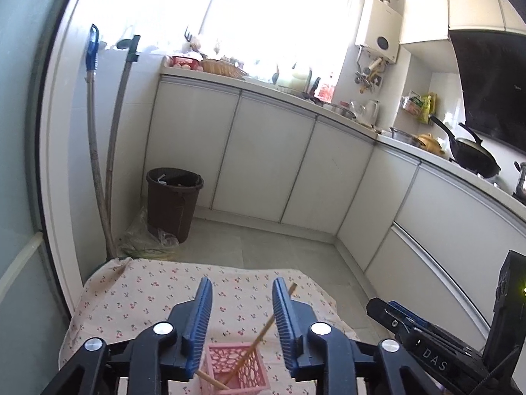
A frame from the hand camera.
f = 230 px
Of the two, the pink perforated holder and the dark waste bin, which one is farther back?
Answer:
dark waste bin
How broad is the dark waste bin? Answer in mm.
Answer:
214
